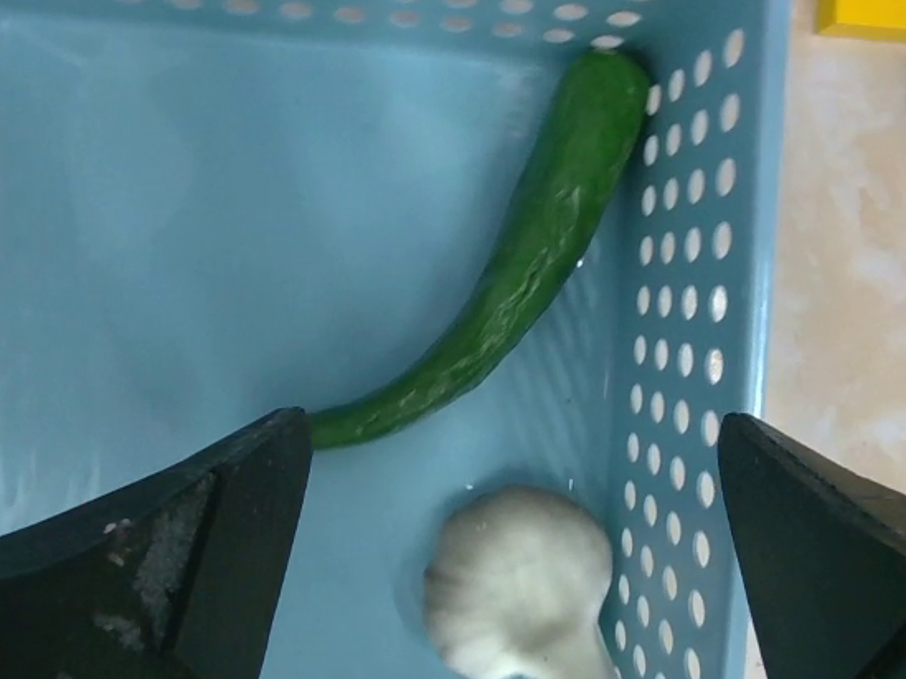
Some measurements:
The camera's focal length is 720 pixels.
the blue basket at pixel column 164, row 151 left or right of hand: Left.
